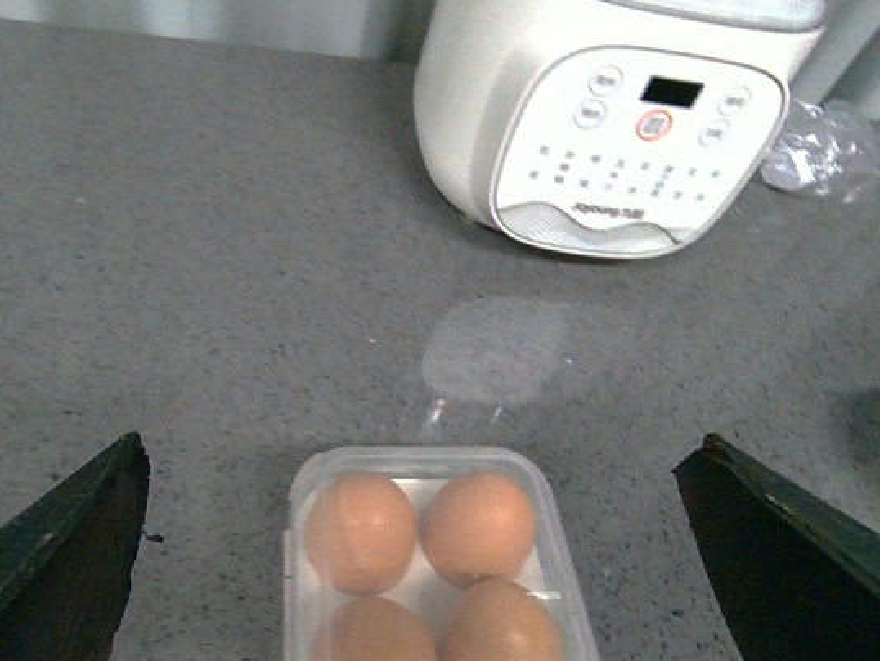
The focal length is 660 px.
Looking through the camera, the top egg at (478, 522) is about 24cm away.
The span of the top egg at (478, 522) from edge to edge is 4cm.
